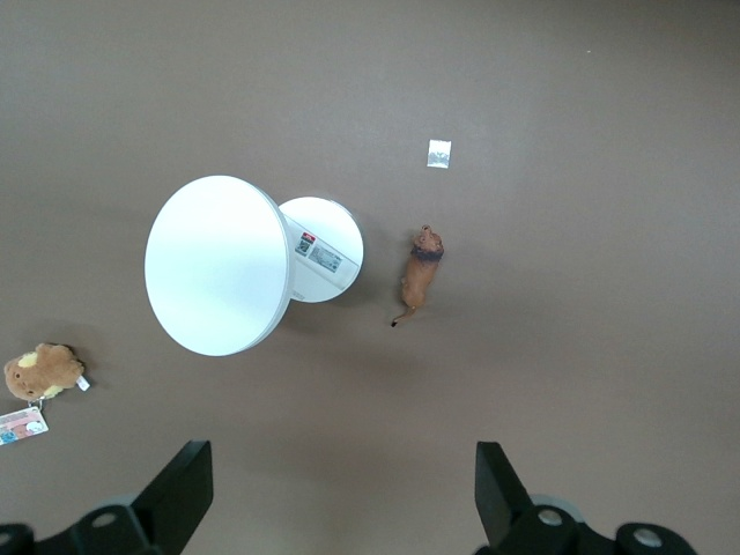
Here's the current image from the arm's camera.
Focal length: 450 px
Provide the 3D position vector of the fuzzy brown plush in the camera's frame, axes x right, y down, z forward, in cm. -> -39.8, 10.4, 53.3
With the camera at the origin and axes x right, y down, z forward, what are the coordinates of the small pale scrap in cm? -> 7.4, -14.5, 50.6
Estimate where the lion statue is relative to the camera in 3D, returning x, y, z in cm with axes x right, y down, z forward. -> 5.1, -0.8, 47.7
